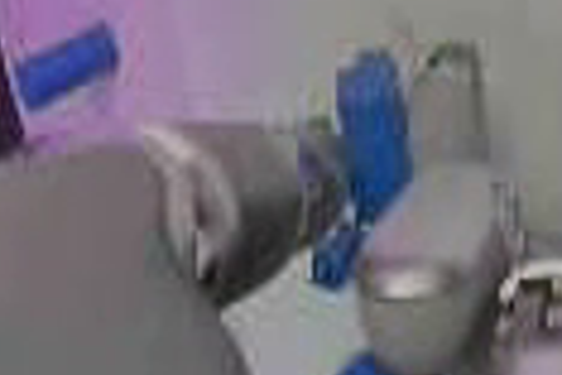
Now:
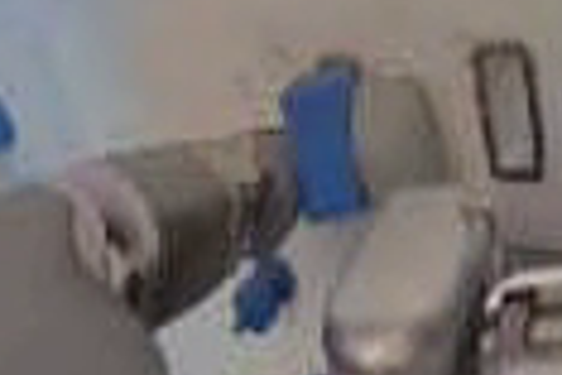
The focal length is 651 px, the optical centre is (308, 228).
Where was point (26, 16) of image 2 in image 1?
out of view
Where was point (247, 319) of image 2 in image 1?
[326, 277]
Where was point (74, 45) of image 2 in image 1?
out of view
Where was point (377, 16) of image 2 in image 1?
[502, 16]
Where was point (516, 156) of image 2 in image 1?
out of view
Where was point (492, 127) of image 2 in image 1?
out of view
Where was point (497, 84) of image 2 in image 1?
out of view
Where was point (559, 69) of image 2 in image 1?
out of view
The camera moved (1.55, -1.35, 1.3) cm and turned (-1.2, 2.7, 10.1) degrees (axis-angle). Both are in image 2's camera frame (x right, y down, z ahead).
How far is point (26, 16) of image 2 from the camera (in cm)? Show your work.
Match in image 1: out of view, so can't triangulate
Estimated depth ~ 19.9 cm
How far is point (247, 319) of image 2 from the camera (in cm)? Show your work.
Match in image 1: (326, 277)
Lens distortion: too large to triangulate
Estimated depth ~ 18.5 cm
